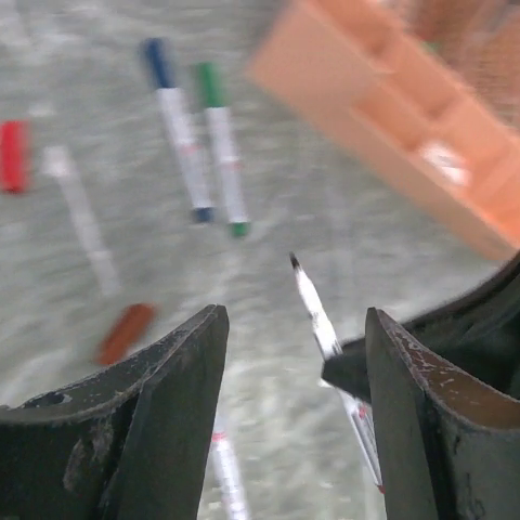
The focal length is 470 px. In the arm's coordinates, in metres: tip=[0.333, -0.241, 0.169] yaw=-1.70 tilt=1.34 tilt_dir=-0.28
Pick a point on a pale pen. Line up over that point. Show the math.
Pale pen: pixel (78, 217)
Going straight down, the gripper lands at: (154, 383)
Offset right in the image ~ -0.059 m
Offset up in the image ~ 0.092 m
Image right, in the arm's axes = (cos(yaw), sin(yaw)) = (cos(-1.70), sin(-1.70)) = (-0.129, -0.992)
Image up, in the arm's axes = (-sin(yaw), cos(yaw)) = (0.992, -0.129)
Move = offset right * image right + offset up * image up = -0.059 * (-0.129, -0.992) + 0.092 * (0.992, -0.129) = (0.099, 0.047) m
Target = tip + move = (0.333, -0.241) + (0.099, 0.047) = (0.432, -0.194) m
Distance to move = sqrt(0.099**2 + 0.047**2) = 0.110 m
Already lined up (within 0.02 m)? 0.110 >= 0.02, so no
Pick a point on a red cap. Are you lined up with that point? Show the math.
Red cap: pixel (11, 155)
Going straight down, the gripper lands at: (154, 383)
Offset right in the image ~ -0.101 m
Offset up in the image ~ 0.115 m
Image right, in the arm's axes = (cos(yaw), sin(yaw)) = (cos(-1.70), sin(-1.70)) = (-0.129, -0.992)
Image up, in the arm's axes = (-sin(yaw), cos(yaw)) = (0.992, -0.129)
Move = offset right * image right + offset up * image up = -0.101 * (-0.129, -0.992) + 0.115 * (0.992, -0.129) = (0.127, 0.085) m
Target = tip + move = (0.333, -0.241) + (0.127, 0.085) = (0.460, -0.156) m
Distance to move = sqrt(0.127**2 + 0.085**2) = 0.153 m
Lined up (within 0.02 m)? 0.153 >= 0.02, so no
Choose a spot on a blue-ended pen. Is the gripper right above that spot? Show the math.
Blue-ended pen: pixel (176, 124)
Going straight down, the gripper lands at: (154, 383)
Offset right in the image ~ -0.013 m (as if seen from straight overhead; perspective puts the point's pixel right of the landing spot)
Offset up in the image ~ 0.178 m
Image right, in the arm's axes = (cos(yaw), sin(yaw)) = (cos(-1.70), sin(-1.70)) = (-0.129, -0.992)
Image up, in the arm's axes = (-sin(yaw), cos(yaw)) = (0.992, -0.129)
Move = offset right * image right + offset up * image up = -0.013 * (-0.129, -0.992) + 0.178 * (0.992, -0.129) = (0.178, -0.010) m
Target = tip + move = (0.333, -0.241) + (0.178, -0.010) = (0.511, -0.251) m
Distance to move = sqrt(0.178**2 + (-0.010)**2) = 0.178 m
Lined up (within 0.02 m)? 0.178 >= 0.02, so no
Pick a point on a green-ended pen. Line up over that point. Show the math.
Green-ended pen: pixel (221, 146)
Going straight down, the gripper lands at: (154, 383)
Offset right in the image ~ 0.022 m
Offset up in the image ~ 0.173 m
Image right, in the arm's axes = (cos(yaw), sin(yaw)) = (cos(-1.70), sin(-1.70)) = (-0.129, -0.992)
Image up, in the arm's axes = (-sin(yaw), cos(yaw)) = (0.992, -0.129)
Move = offset right * image right + offset up * image up = 0.022 * (-0.129, -0.992) + 0.173 * (0.992, -0.129) = (0.169, -0.044) m
Target = tip + move = (0.333, -0.241) + (0.169, -0.044) = (0.502, -0.285) m
Distance to move = sqrt(0.169**2 + (-0.044)**2) = 0.175 m
Already lined up (within 0.02 m)? 0.175 >= 0.02, so no
